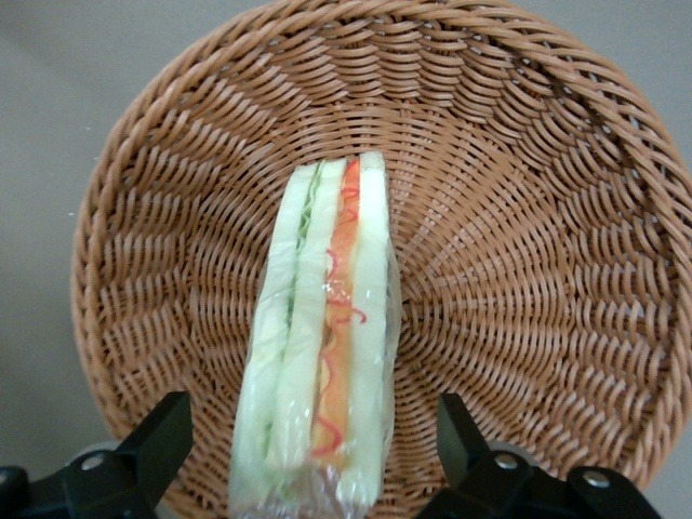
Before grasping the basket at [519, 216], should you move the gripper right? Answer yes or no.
yes
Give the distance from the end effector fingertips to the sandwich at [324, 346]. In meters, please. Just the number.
0.028
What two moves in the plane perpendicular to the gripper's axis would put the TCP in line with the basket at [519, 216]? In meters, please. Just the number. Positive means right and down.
(0.101, -0.068)
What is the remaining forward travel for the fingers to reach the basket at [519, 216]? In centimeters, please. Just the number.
6.6
